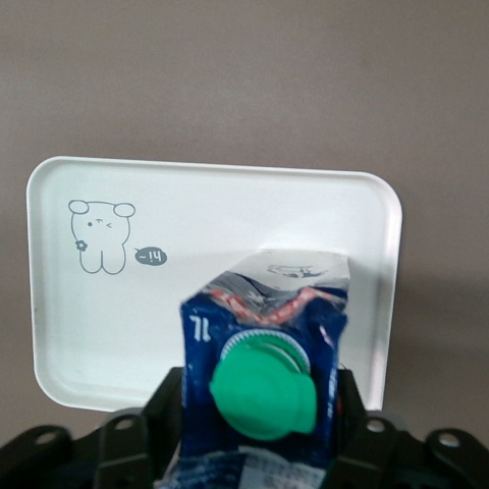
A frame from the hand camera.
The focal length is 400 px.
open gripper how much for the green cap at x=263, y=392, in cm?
I'd estimate 3.2 cm.

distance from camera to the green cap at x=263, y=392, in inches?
The depth is 4.8 in.

